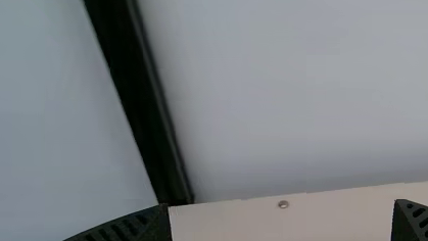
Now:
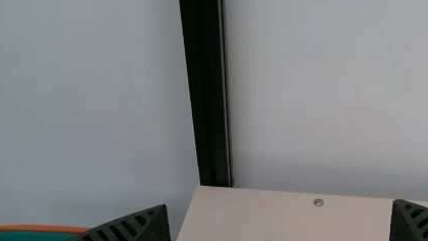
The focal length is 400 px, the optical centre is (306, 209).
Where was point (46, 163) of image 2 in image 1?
out of view
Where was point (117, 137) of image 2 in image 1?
[64, 171]
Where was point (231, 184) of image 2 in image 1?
[191, 200]
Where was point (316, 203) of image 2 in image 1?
[280, 206]
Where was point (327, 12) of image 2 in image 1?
[254, 8]
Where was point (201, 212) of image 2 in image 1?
hidden
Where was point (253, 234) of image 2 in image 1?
out of view
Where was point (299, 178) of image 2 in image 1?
[262, 181]
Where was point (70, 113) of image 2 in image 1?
[8, 156]
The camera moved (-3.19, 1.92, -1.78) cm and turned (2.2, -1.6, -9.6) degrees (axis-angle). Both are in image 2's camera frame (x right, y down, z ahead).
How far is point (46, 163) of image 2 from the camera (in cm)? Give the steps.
In image 1: out of view, so can't triangulate
Depth by eye ~ 58.8 cm
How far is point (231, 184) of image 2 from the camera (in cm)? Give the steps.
In image 1: (191, 200)
Lens distortion: small
Without the rotation = (191, 200) rotated by (-2.2, 1.6, 9.6) degrees = (205, 197)
Parallax in x = 205 - 231 = -26 px
Pixels from centre = 205 - 306 = -101 px
Depth = (focal length * move right - pixels from centre * move ahead) / parallax = (400 * (-3.19) - (-101) * (-1.78)) / (-26) = (-1276 - 179.78) / (-26) = -1455.78 / (-26) = 56.0 cm
